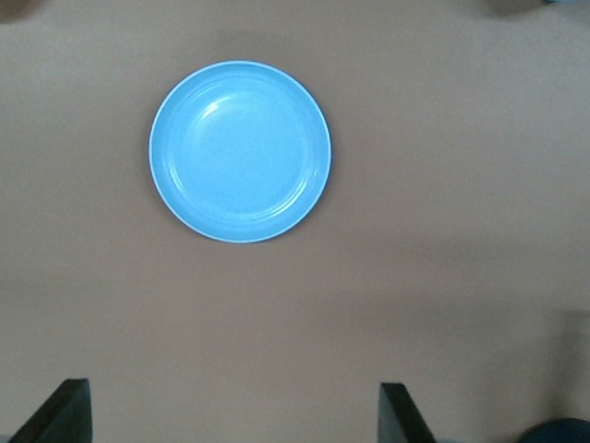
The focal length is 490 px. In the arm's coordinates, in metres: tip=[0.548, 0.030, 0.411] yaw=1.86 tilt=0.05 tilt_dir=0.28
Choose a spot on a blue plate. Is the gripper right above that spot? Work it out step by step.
Blue plate: at (238, 134)
Where the gripper would land: (258, 209)
Gap right in the picture ≈ -0.021 m
Gap up in the picture ≈ 0.083 m
Picture right, in the arm's axes = (cos(yaw), sin(yaw)) = (cos(1.86), sin(1.86)) = (-0.285, 0.958)
Picture up, in the arm's axes = (-sin(yaw), cos(yaw)) = (-0.958, -0.285)
Move = gap right × picture right + gap up × picture up = -0.021 × (-0.285, 0.958) + 0.083 × (-0.958, -0.285) = (-0.074, -0.044) m
Goal = tip + move = (0.548, 0.030) + (-0.074, -0.044) = (0.474, -0.014) m
Length of the move = √((-0.074)² + (-0.044)²) = 0.086 m
Lined up (within 0.02 m)? 0.086 ≥ 0.02, so no
